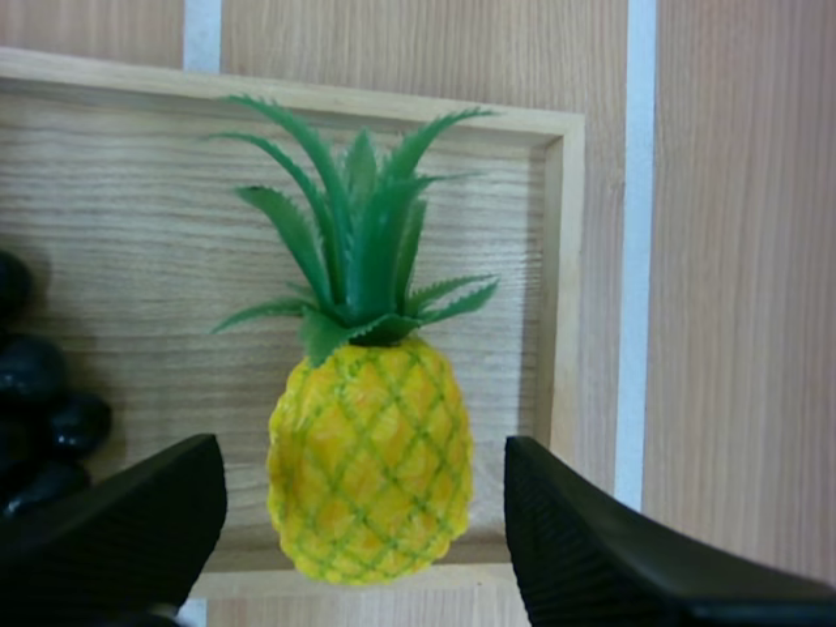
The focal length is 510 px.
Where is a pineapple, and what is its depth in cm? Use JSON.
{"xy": [370, 457], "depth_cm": 12.1}
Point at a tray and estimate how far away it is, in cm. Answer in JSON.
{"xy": [126, 221], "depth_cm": 16.4}
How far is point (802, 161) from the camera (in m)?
0.210
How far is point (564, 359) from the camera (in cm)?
17.1
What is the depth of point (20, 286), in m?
0.146
